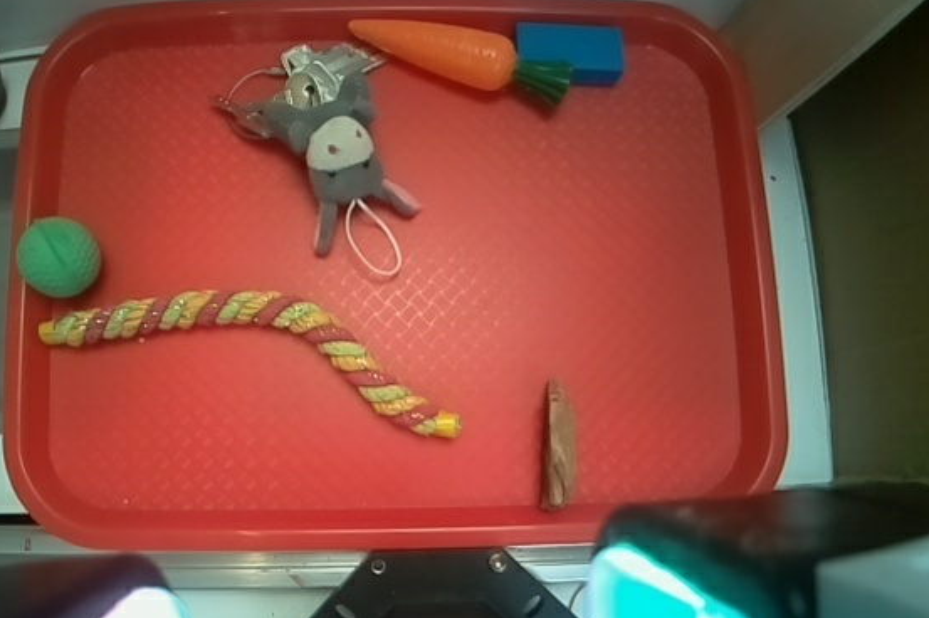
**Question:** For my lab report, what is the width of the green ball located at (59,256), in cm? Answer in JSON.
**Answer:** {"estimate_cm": 3.9}

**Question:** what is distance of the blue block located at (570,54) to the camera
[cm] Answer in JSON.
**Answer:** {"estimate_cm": 29.9}

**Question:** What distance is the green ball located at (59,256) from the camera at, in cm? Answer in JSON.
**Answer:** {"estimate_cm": 26.4}

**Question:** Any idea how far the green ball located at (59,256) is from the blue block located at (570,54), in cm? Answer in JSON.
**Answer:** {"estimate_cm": 29.2}

